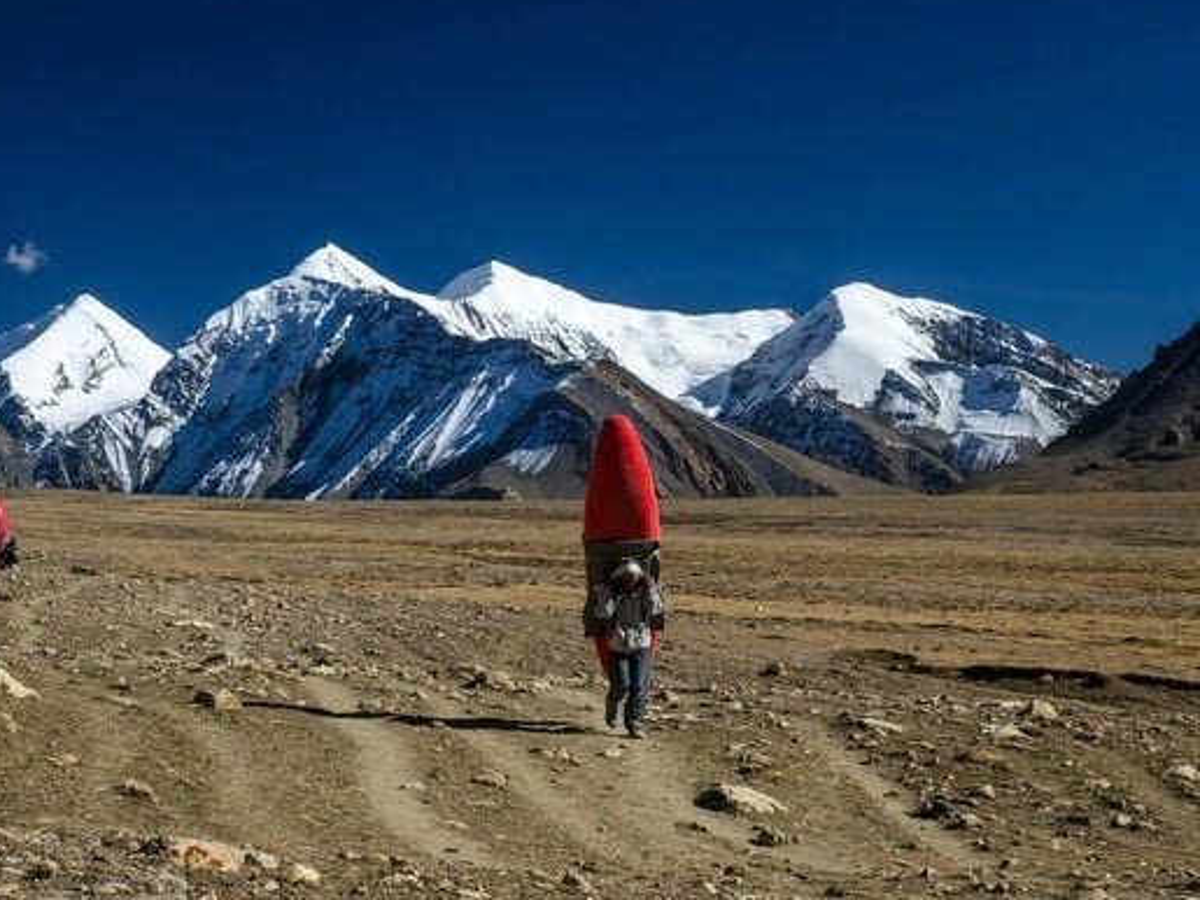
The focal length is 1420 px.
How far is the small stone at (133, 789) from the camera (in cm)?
1252.3
